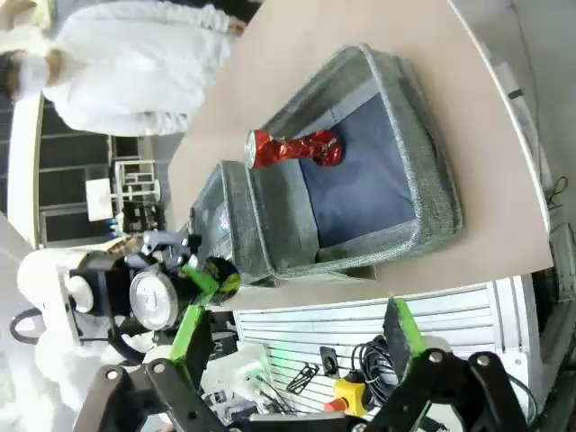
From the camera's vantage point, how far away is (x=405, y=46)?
0.335 m

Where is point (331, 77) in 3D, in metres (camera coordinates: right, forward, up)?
(0.050, 0.356, 0.171)

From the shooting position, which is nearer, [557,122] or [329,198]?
[329,198]

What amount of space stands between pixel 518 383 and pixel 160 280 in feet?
1.615

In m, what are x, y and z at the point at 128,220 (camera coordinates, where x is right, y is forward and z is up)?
(-2.715, 5.063, 0.052)

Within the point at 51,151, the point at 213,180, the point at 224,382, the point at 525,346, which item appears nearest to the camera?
the point at 525,346

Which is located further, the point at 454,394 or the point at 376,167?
the point at 376,167

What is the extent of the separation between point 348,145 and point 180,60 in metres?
0.809

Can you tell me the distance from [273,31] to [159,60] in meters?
0.565

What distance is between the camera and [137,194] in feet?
17.122

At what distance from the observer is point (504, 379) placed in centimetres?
7.8

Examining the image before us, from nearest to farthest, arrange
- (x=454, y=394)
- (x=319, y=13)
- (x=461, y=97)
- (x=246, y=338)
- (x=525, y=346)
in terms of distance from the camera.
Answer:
(x=454, y=394), (x=461, y=97), (x=525, y=346), (x=319, y=13), (x=246, y=338)

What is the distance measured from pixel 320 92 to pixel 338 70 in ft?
0.164

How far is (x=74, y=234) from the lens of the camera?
493.2cm

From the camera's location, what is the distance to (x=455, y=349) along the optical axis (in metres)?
0.459

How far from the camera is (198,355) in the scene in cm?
11.9

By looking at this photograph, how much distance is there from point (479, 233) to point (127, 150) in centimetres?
613.4

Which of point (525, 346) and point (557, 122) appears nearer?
point (525, 346)

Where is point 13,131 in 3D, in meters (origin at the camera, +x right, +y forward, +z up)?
(-4.251, 3.614, 1.409)

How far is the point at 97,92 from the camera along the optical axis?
2.992ft

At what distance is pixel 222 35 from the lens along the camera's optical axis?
3.239 ft

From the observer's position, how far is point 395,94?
0.289 m

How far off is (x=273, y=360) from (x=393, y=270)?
729 mm
